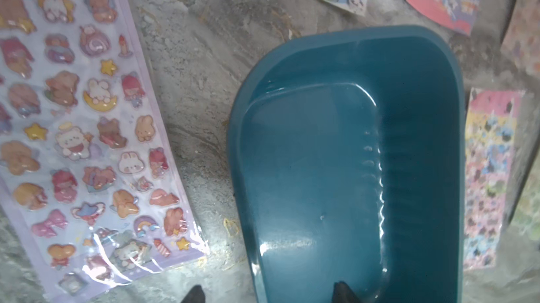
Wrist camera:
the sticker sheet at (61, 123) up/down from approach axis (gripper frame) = up 0.05 metres
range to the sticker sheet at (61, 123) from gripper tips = 0.15 metres
